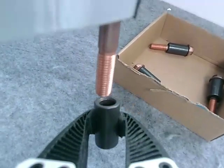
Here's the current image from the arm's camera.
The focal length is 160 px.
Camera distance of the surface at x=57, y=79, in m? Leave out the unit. 0.225
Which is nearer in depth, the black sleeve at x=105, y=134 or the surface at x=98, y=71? surface at x=98, y=71
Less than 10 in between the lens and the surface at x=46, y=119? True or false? true
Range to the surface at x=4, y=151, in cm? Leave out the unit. 16.2
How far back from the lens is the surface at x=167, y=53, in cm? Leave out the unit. 28.5
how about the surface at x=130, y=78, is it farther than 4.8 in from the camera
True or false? true
